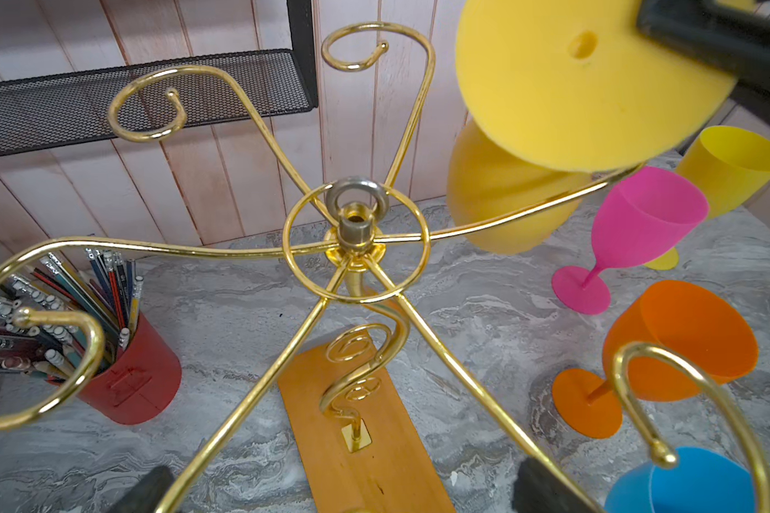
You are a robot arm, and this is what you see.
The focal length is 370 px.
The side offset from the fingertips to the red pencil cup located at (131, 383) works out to 20.7cm to the left.
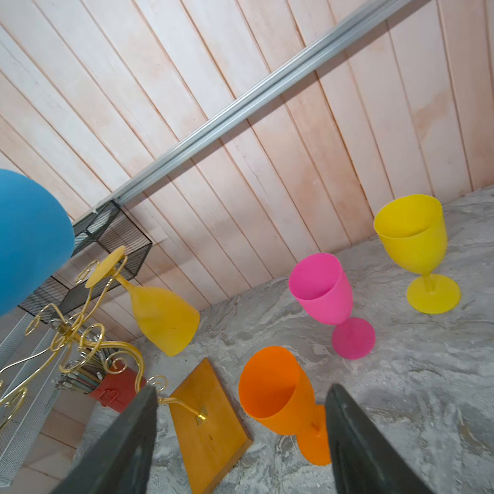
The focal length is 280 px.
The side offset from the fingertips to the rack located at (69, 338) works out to 23.1cm to the left.
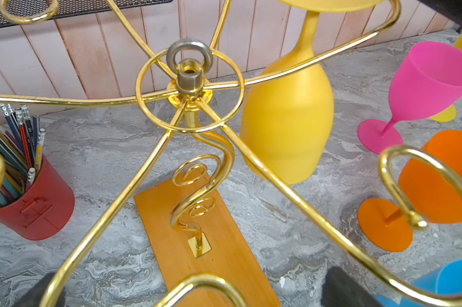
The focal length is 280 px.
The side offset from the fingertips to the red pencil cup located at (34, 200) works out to 19.4cm to the left.
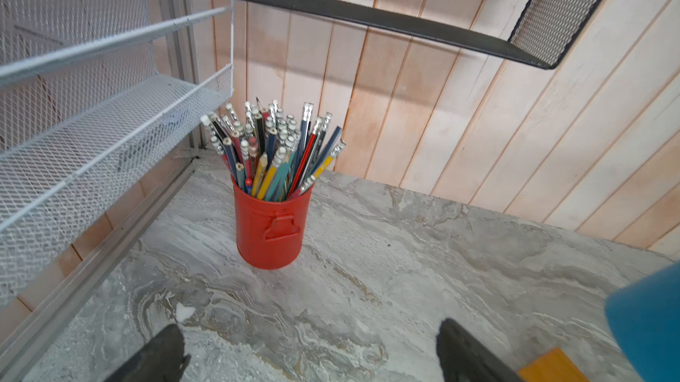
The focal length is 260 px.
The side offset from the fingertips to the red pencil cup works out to 4.0cm to the left.
